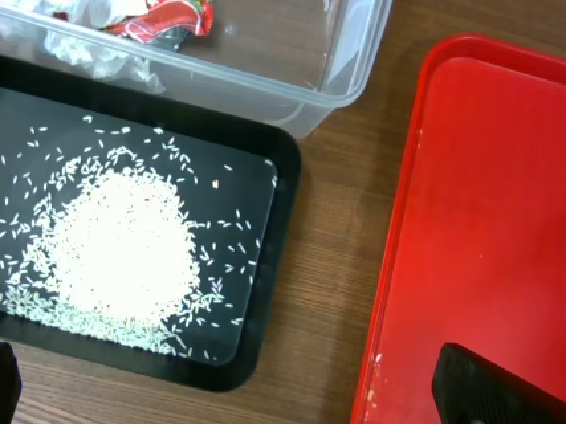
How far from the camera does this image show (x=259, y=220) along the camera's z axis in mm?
339

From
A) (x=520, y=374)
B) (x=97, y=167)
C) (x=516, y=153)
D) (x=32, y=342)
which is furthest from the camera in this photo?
(x=516, y=153)

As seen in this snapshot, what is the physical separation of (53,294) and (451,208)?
0.321m

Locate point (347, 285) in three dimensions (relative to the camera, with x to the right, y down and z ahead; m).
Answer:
(0.049, 0.058, 0.346)

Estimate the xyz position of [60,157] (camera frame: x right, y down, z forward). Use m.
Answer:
(-0.174, -0.043, 0.317)

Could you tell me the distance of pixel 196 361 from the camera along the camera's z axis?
0.311m

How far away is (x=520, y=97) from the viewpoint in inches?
15.92

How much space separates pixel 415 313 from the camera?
35.0 cm

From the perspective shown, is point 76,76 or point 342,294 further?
point 342,294

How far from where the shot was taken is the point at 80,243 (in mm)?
309

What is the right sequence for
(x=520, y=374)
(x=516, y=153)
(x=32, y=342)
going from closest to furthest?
(x=32, y=342), (x=520, y=374), (x=516, y=153)

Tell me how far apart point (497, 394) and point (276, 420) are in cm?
27.1

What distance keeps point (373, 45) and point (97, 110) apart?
0.689 feet

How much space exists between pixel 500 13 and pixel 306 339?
344 millimetres

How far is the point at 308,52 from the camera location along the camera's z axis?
0.376 m

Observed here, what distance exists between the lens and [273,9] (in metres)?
0.378

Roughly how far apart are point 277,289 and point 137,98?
0.180m

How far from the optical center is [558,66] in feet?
1.322

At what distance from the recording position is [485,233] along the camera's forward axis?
373mm

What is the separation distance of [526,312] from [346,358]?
152 millimetres

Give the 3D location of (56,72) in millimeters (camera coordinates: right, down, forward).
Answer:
(-167, -103, 298)

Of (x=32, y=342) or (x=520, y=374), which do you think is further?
(x=520, y=374)
